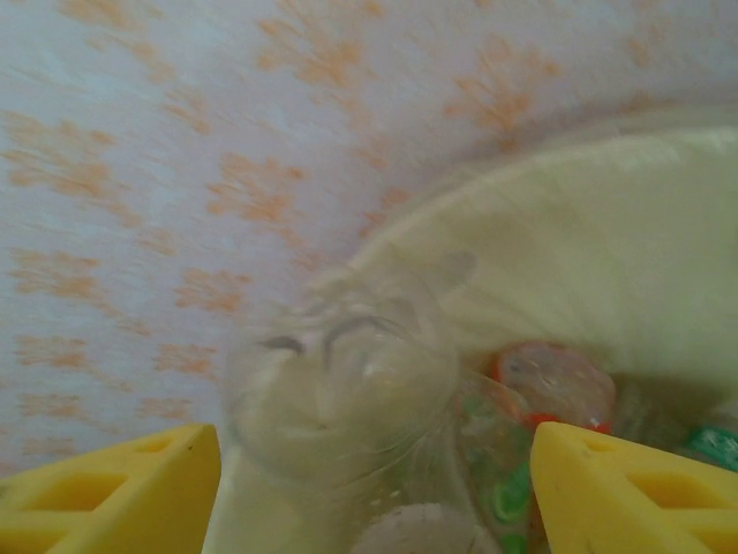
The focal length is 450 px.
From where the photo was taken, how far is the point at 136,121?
0.212 metres

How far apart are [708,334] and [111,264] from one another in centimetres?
33.8

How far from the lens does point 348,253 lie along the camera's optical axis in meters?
0.303

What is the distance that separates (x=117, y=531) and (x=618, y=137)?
0.184m

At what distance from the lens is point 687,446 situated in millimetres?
235

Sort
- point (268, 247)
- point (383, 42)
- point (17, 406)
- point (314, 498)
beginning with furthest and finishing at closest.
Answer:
1. point (17, 406)
2. point (268, 247)
3. point (383, 42)
4. point (314, 498)

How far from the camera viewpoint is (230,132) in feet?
0.733

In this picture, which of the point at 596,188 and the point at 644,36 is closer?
the point at 596,188

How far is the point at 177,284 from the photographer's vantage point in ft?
0.993

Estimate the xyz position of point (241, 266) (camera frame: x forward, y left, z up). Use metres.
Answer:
(0.298, 0.087, 0.005)

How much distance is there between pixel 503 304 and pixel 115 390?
343mm

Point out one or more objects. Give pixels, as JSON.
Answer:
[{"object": "blurred bottle", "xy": [336, 382]}]

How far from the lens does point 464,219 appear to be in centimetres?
19.7

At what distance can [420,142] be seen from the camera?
244mm

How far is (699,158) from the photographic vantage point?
0.517 ft

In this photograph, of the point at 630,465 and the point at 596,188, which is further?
the point at 596,188

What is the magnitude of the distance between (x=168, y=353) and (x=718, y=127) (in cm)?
37.1

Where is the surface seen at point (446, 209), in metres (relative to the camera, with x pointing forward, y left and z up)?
(0.190, -0.031, 0.027)
